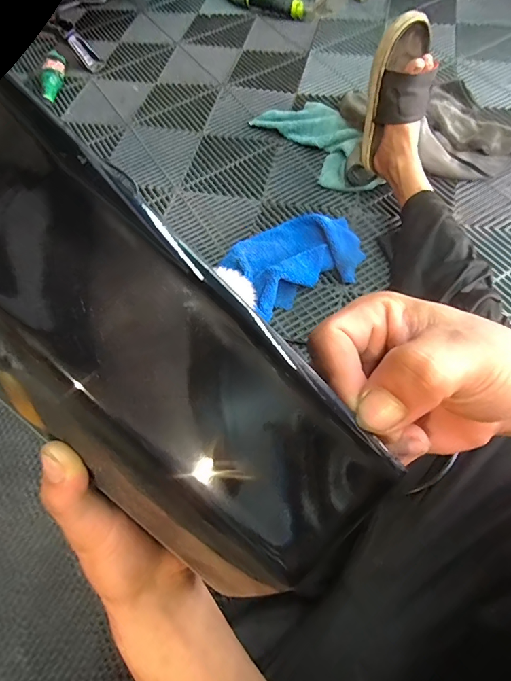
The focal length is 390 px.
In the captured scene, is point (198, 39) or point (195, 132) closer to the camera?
point (195, 132)

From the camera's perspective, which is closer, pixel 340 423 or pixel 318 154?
pixel 340 423

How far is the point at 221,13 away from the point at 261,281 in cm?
104.3

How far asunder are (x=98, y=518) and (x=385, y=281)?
65.6 centimetres

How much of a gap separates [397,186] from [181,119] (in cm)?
57.0

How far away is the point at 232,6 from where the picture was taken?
47.38 inches

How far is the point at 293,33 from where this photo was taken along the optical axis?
1108 millimetres

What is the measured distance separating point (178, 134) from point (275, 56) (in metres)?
0.40

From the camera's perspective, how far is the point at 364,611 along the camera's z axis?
0.37 metres

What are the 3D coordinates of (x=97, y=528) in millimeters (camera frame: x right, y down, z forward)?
(-81, 97, 199)

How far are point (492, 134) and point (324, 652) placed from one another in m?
0.96

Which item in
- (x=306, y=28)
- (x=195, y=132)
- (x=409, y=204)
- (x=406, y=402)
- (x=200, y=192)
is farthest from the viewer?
(x=306, y=28)

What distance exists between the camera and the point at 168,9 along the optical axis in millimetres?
1225

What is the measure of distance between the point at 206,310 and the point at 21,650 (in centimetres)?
59.2

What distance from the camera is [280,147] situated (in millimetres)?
903

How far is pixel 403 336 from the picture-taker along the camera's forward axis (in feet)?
0.58

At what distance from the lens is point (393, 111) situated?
69.6cm

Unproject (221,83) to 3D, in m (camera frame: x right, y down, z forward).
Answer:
(-0.091, -0.679, 1.025)

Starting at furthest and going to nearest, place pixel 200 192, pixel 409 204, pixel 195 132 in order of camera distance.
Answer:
1. pixel 195 132
2. pixel 200 192
3. pixel 409 204

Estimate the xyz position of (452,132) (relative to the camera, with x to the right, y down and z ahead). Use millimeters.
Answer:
(423, -446, 831)

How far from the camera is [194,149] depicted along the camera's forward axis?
0.92 metres

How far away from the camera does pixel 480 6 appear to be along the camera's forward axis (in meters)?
1.08
